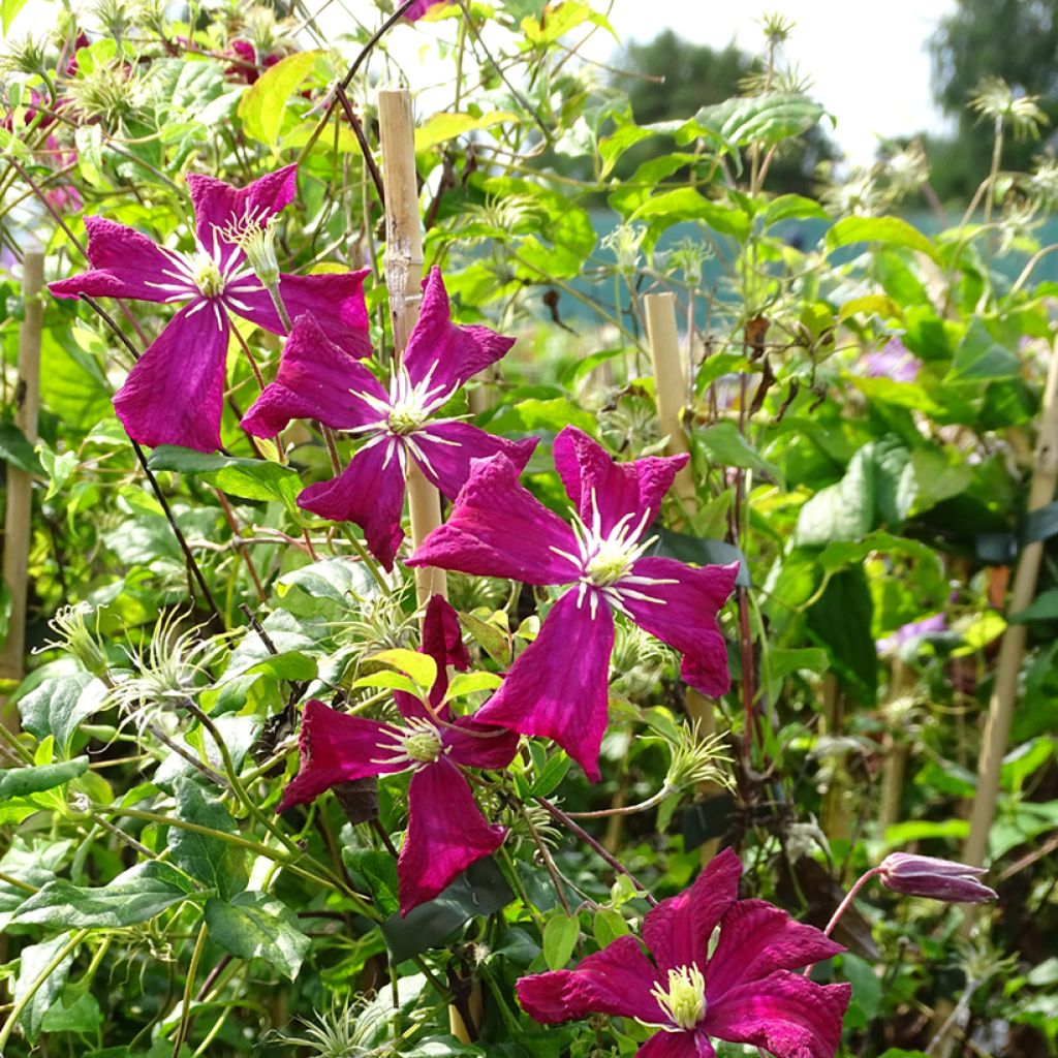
the depth at the bamboo stake at (686,479)? Answer in m.
Answer:
The camera is 0.765 metres from the bamboo stake at (686,479).
How much distance separates the camera from the green leaf at (105,900)? Answer in m.
Answer:
It's 0.564 metres away.
Estimate the distance from the camera to the magenta clematis flower at (596,588). Answer in m.
Answer:
That's 0.557 metres.
